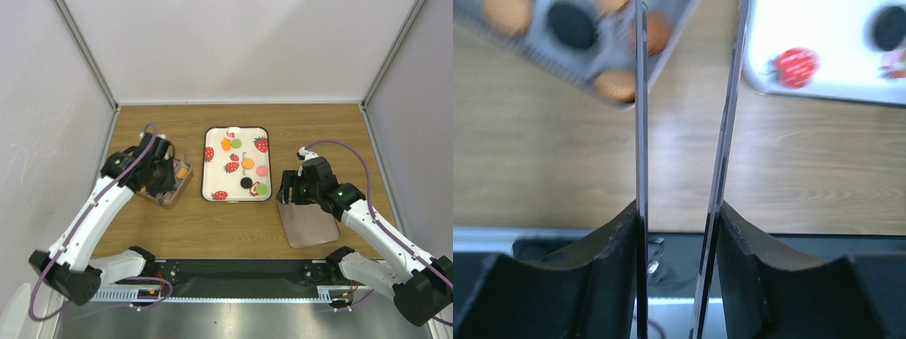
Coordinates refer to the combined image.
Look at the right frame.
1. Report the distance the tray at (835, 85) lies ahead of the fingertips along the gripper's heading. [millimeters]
Around 206mm.
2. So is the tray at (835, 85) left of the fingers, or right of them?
Right.
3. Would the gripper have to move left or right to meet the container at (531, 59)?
Left.
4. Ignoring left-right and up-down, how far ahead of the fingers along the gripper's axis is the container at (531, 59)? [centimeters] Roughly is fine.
Around 19cm.
